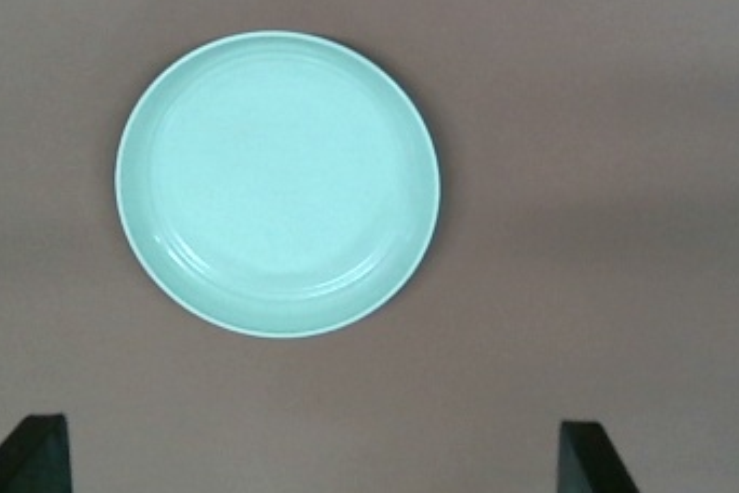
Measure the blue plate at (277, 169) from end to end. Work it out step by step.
Physical span ≈ 19.8 cm
Opposite edges: (117, 184), (439, 184)
Apparent span = 439 - 117 = 322 px
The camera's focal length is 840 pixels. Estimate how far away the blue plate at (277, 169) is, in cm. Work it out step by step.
Distance from the camera = focal length * physical span / apparent span = 840 * 19.8 / 322 = 51.7 cm
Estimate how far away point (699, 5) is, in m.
0.507
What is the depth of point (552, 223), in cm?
54.4
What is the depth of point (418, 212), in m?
0.523
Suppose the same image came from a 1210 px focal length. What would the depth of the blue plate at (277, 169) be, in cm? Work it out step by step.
Distance from the camera = focal length * physical span / apparent span = 1210 * 19.8 / 322 = 74.4 cm
